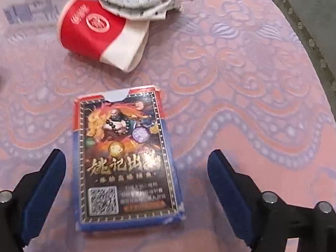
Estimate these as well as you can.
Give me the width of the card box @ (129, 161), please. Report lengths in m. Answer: 0.055m.
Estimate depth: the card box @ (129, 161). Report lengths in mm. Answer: 118mm.
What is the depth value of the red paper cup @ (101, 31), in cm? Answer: 16.6cm.
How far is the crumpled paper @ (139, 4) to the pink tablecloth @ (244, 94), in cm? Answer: 11.7cm.
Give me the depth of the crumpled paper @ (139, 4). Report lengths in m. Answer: 0.176m.
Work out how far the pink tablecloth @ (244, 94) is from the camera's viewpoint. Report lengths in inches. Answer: 6.2in.
